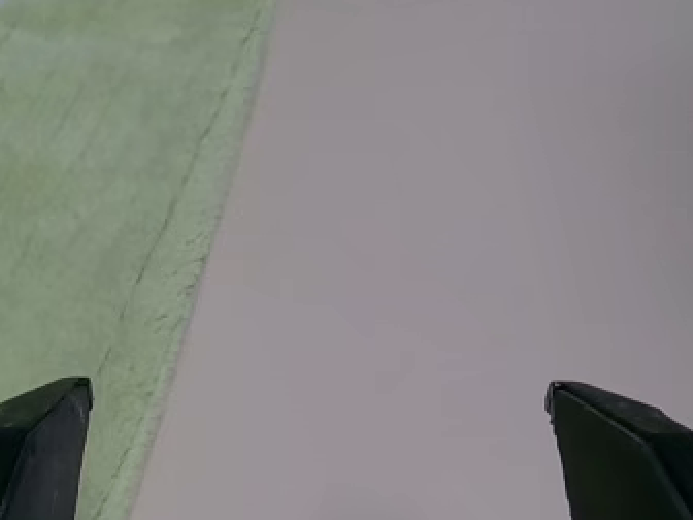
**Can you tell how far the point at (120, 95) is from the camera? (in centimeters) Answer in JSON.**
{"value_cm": 29.9}

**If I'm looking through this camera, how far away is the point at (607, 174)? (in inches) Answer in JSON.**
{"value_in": 11.7}

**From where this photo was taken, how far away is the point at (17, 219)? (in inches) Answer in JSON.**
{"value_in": 9.7}

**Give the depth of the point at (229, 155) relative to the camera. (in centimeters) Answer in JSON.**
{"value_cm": 28.2}

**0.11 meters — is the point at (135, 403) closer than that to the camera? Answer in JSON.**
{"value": false}

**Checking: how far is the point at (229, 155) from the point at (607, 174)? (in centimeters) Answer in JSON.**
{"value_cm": 13.1}

